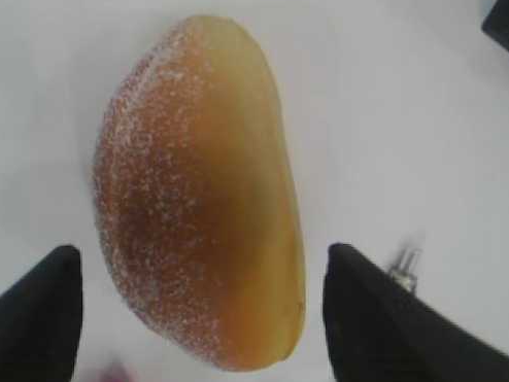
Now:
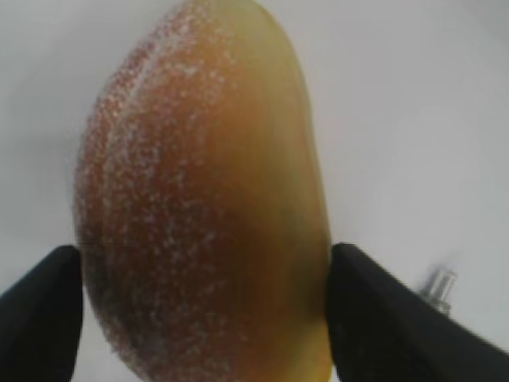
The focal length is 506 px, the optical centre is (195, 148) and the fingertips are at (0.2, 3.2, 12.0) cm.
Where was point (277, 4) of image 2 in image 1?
[254, 23]
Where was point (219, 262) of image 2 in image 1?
[199, 223]
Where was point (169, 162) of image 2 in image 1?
[160, 145]
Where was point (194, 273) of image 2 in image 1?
[179, 230]
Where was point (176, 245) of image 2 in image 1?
[166, 208]
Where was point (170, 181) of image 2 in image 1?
[161, 159]
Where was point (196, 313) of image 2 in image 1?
[181, 261]
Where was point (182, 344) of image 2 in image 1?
[171, 285]
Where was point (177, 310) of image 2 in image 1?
[166, 258]
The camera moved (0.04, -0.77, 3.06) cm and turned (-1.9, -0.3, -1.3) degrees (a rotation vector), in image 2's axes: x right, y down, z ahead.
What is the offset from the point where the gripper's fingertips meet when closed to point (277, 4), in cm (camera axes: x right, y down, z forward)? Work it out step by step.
Match in image 1: (254, 23)
Lens distortion: small, but the point shifts too little to triangulate reliably
Depth ≈ 16.1 cm
Right of the camera = (x - centre x) × depth / focal length = (277 - 195) × 16.1 / 506 = 2.6 cm
Down from the camera = (y - centre y) × depth / focal length = (4 - 148) × 16.1 / 506 = -4.6 cm
Offset = (right, down, depth) - fingertips = (2.6, -4.6, 16.1) - (0.2, 3.2, 12.0) = (2.4, -7.8, 4.1) cm
Between the fingers? no
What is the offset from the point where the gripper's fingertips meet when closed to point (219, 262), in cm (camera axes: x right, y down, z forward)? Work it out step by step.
Match in image 1: (199, 223)
Lens distortion: small
With the camera's turn undone = (199, 223) rotated by (1.9, 0.3, 1.3) degrees = (200, 206)
Shift in y = 206 - 262 = -56 px
Pixels from centre = 206 - 148 = 58 px
Depth = (focal length × move down - pixels from centre × move ahead) / shift = (506 × (-0.77) - 58 × 3.06) / (-56) = (-389.62 - 177.48) / (-56) = -567.1 / (-56) = 10.1 cm
Right of the camera = (x - centre x) × depth / focal length = (219 - 195) × 10.1 / 506 = 0.5 cm
Down from the camera = (y - centre y) × depth / focal length = (262 - 148) × 10.1 / 506 = 2.3 cm
Offset = (right, down, depth) - fingertips = (0.5, 2.3, 10.1) - (0.2, 3.2, 12.0) = (0.3, -0.9, -1.9) cm
Between the fingers? maybe
